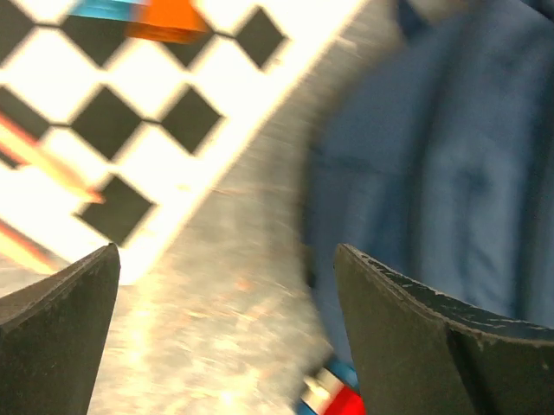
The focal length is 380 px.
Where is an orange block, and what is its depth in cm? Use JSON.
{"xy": [168, 22], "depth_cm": 19.5}
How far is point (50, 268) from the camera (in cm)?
22.0
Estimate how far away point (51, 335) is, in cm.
9.1
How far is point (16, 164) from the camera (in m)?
0.20
